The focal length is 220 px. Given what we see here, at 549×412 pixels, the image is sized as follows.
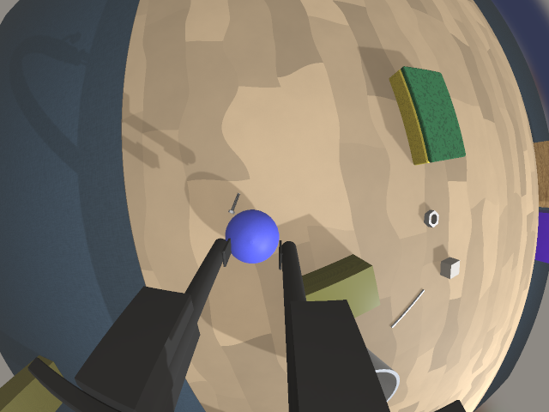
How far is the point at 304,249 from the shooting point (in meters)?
0.182

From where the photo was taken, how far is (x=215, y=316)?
17.8 centimetres

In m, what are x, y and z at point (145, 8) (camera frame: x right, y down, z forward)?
(-0.162, -0.248, 0.153)

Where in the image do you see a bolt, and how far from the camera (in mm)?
(234,204), 172 mm

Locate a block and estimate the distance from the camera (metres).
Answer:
(344,284), 0.148 metres

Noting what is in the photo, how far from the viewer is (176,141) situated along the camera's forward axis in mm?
168

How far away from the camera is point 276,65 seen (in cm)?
17.2

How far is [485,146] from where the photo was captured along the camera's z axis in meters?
0.199

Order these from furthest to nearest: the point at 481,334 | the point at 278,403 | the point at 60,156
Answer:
the point at 60,156, the point at 481,334, the point at 278,403

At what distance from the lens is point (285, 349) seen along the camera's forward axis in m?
0.185

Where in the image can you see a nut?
(433, 219)

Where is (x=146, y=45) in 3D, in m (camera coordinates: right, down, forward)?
(-0.139, -0.173, 0.158)

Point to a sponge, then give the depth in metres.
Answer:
(427,115), 0.155 metres

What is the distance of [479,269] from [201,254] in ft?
1.221

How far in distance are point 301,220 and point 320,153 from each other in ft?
0.196

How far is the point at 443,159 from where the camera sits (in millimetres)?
159

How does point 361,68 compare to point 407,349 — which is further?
point 407,349

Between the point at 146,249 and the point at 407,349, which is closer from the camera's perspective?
the point at 146,249

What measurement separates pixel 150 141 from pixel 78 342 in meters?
1.666

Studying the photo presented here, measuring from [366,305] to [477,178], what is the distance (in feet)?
0.780

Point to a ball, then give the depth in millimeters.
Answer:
(252, 236), 138 millimeters

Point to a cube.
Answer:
(449, 268)

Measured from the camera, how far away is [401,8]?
18.0 cm
